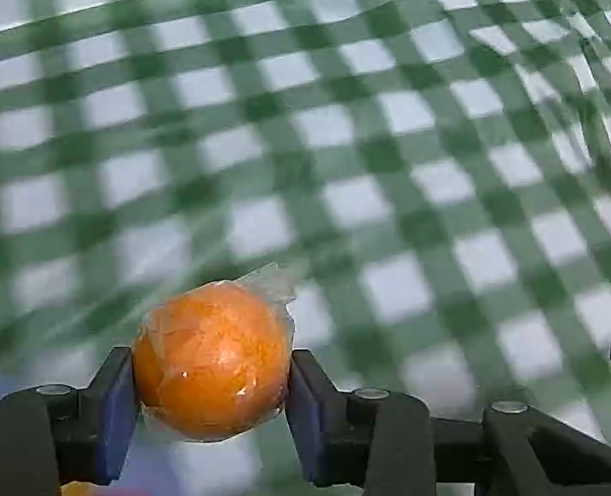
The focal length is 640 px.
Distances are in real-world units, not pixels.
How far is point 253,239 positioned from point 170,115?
10.2cm

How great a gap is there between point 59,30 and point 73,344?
0.793 feet

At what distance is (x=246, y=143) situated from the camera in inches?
14.92

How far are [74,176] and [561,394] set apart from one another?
0.30m

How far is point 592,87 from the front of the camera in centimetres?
44.9

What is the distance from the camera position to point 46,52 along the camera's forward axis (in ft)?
1.31

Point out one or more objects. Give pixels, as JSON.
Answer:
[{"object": "film-wrapped orange", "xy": [212, 366]}]

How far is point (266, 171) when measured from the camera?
1.212 ft

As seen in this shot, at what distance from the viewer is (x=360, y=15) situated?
45.8 cm

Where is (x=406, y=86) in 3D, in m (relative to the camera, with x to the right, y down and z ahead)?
(0.072, -0.110, 0.425)

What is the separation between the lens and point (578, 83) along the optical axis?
1.469 feet

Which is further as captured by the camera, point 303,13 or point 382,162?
point 303,13

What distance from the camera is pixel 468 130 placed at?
0.41 meters

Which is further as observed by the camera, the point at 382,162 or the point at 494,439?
the point at 382,162

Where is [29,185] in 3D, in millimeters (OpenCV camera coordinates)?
(-159, -36, 342)

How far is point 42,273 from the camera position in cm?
31.5

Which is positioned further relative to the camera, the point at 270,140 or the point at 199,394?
the point at 270,140

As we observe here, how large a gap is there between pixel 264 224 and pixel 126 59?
160 mm
